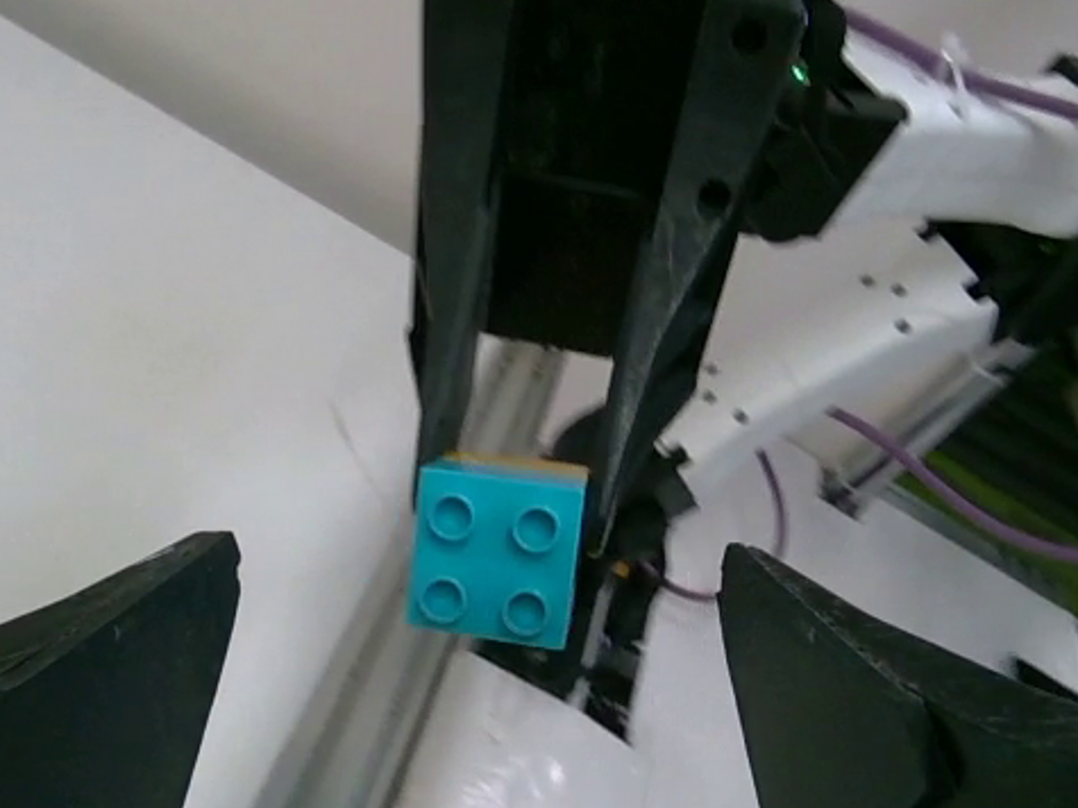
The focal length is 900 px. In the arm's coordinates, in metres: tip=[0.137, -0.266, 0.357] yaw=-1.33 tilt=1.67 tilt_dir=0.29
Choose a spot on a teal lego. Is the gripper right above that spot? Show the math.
Teal lego: pixel (502, 550)
Going straight down, the gripper lands: below the image
Offset right in the image ≈ 0.010 m
Offset up in the image ≈ 0.016 m
Image right, in the arm's axes = (cos(yaw), sin(yaw)) = (cos(-1.33), sin(-1.33)) = (0.238, -0.971)
Image up, in the arm's axes = (-sin(yaw), cos(yaw)) = (0.971, 0.238)
Move = offset right × image right + offset up × image up = 0.010 × (0.238, -0.971) + 0.016 × (0.971, 0.238) = (0.018, -0.006) m
New position = tip + move = (0.137, -0.266) + (0.018, -0.006) = (0.155, -0.272) m
Length of the move = √(0.018² + (-0.006)²) = 0.019 m
Lined up (within 0.02 m)? 0.019 < 0.02, so yes
